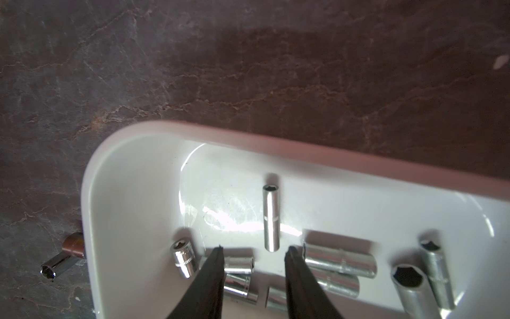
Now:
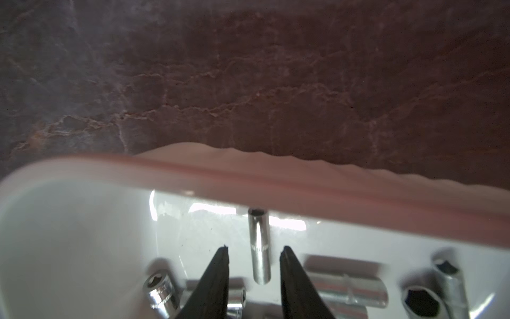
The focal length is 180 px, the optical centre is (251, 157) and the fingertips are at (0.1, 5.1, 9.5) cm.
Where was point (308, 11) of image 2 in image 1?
[314, 28]
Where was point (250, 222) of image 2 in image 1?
[263, 196]
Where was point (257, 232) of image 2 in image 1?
[267, 205]
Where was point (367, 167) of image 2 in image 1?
[362, 153]
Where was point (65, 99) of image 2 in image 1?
[122, 93]
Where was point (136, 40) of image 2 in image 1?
[180, 49]
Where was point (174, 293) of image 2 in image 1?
[194, 258]
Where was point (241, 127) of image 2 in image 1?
[257, 118]
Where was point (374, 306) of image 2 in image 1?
[365, 276]
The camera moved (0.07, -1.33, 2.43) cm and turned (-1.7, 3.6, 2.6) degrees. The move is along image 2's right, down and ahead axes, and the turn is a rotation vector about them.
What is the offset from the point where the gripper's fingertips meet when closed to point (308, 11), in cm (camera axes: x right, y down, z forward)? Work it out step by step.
Match in image 1: (314, 28)
Lens distortion: small
Without the rotation = (314, 28) rotated by (1.7, -3.6, -2.6) degrees = (297, 20)
Parallax in x = 297 - 308 = -11 px
Pixels from centre = 297 - 251 = 46 px
Depth = (focal length * move right - pixels from centre * move ahead) / parallax = (180 * 0.07 - 46 * 2.43) / (-11) = (12.6 - 111.78) / (-11) = -99.18 / (-11) = 9.0 cm
Right of the camera: about 2.9 cm
Down from the camera: about -6.9 cm
From the fingertips = (right, down, depth) - fingertips = (2.9, -6.9, 9.0) - (0.1, 5.1, 9.5) = (2.8, -12.0, -0.5) cm
Between the fingers? no
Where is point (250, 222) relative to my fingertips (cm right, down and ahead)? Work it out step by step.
Match in image 1: (263, 196)
Lens distortion: small
Without the rotation = (263, 196) rotated by (1.7, -3.6, -2.6) degrees = (253, 190)
Parallax in y = 190 - 222 = -32 px
Pixels from centre = 190 - 157 = 33 px
Depth = (focal length * move down - pixels from centre * move ahead) / parallax = (180 * (-1.33) - 33 * 2.43) / (-32) = (-239.4 - 80.19) / (-32) = -319.59 / (-32) = 10.0 cm
Right of the camera: about -0.1 cm
Down from the camera: about 3.4 cm
From the fingertips = (right, down, depth) - fingertips = (-0.1, 3.4, 10.0) - (0.1, 5.1, 9.5) = (-0.2, -1.7, 0.5) cm
Between the fingers? maybe
